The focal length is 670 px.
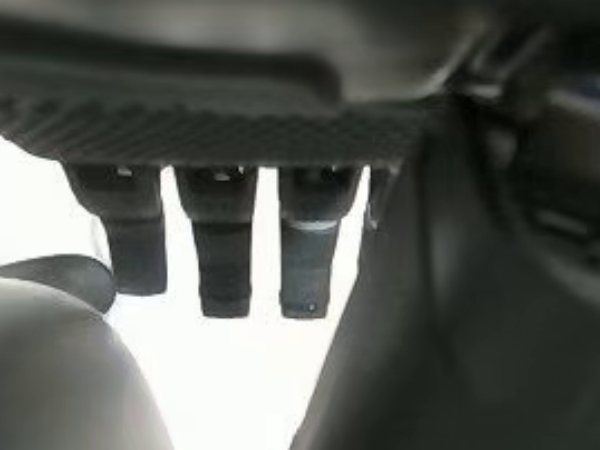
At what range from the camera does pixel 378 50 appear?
5.6 centimetres

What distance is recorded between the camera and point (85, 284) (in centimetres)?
14.6

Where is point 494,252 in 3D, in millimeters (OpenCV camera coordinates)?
(15, 2, 52)

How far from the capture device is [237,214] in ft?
0.450

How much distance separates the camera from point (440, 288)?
5.5cm

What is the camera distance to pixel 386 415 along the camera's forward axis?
0.058 meters

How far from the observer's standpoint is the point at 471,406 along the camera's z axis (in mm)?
55

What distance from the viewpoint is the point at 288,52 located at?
0.056 m

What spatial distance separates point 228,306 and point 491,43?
0.398 ft

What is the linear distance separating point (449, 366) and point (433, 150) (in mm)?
18

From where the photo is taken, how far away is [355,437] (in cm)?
6.0

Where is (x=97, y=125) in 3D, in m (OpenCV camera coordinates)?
(-0.021, -0.010, 0.073)

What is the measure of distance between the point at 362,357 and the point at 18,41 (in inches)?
1.49

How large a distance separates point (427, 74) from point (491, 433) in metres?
0.030

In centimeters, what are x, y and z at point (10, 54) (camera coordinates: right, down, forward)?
(-2.3, -1.3, 5.9)

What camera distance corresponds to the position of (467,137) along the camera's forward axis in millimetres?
58
